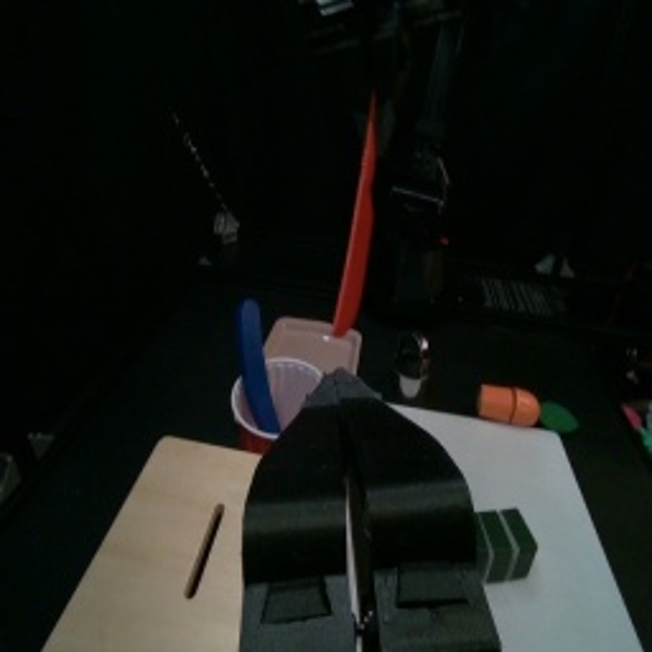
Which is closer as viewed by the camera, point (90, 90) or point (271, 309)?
point (90, 90)

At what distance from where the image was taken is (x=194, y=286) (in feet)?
2.496

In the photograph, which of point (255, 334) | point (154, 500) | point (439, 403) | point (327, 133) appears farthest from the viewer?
point (327, 133)

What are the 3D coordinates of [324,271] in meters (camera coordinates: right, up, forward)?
(-0.004, 0.098, 0.822)

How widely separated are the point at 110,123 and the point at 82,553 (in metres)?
0.441

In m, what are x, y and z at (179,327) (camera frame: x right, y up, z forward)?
(-0.249, 0.008, 0.664)

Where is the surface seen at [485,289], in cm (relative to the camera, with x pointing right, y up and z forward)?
(33.3, 7.0, 82.3)

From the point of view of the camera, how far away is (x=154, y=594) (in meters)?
0.251

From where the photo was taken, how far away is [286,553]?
70mm

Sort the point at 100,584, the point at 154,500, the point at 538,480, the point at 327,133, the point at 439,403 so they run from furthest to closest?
the point at 327,133, the point at 439,403, the point at 538,480, the point at 154,500, the point at 100,584

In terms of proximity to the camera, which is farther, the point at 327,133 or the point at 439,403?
the point at 327,133

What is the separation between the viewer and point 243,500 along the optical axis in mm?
74

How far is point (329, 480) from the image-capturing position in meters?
0.080

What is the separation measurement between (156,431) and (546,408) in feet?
1.762

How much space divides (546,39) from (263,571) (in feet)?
3.110

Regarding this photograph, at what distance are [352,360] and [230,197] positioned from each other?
50.4 centimetres

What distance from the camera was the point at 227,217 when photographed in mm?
928

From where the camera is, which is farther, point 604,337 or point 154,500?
point 604,337

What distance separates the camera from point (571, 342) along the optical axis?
2.255 ft

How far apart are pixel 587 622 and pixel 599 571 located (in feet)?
0.178

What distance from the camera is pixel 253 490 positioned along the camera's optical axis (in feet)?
0.252

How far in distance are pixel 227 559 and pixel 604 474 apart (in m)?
0.561

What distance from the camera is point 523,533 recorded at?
0.376 meters
